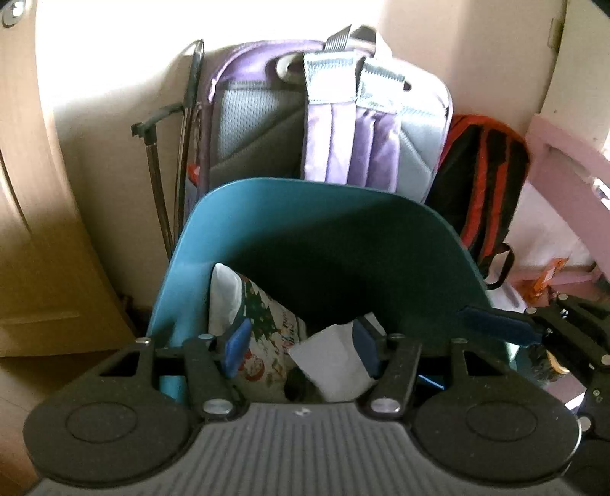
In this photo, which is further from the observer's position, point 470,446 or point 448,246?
point 448,246

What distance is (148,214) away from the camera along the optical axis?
0.552 meters

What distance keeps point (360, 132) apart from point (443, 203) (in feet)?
0.950

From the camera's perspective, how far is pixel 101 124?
39.7 cm

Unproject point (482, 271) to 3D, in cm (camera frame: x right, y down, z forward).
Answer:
(41.2, 3.8, 56.3)

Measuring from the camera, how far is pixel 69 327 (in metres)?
0.598

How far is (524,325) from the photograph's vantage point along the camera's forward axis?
0.116 meters

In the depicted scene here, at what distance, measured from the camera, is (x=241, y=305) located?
0.246 m

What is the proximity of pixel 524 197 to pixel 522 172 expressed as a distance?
213 mm

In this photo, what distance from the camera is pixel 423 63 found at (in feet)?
1.264

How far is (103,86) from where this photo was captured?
348 millimetres

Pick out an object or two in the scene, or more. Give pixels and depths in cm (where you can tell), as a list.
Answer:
- printed Xmas-pattern wrapper (266, 324): 28.6 cm
- teal bin (313, 244): 30.0 cm
- white paper scrap (331, 362)

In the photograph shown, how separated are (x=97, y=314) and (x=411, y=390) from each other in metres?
0.799

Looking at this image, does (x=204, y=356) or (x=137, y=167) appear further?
(x=137, y=167)

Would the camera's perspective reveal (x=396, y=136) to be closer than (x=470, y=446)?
No

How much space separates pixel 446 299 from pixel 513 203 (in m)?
0.447

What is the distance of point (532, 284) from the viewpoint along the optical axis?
2.454ft

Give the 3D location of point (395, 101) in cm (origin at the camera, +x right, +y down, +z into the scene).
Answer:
(9.6, -15.7, 25.2)
